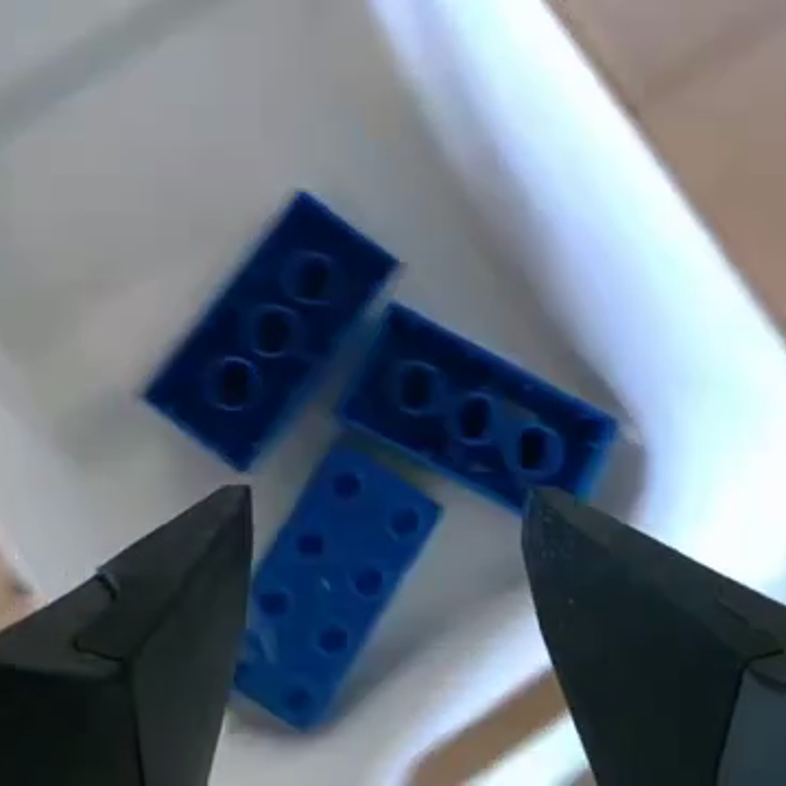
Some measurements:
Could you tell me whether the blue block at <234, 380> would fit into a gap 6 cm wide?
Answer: yep
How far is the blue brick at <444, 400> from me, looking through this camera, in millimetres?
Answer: 174 mm
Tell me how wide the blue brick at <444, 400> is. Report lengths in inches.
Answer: 1.2 in
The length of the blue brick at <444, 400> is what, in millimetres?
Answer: 62 mm
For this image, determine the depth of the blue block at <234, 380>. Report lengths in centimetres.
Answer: 17.1 cm
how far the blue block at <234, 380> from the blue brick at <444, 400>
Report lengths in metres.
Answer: 0.051 m
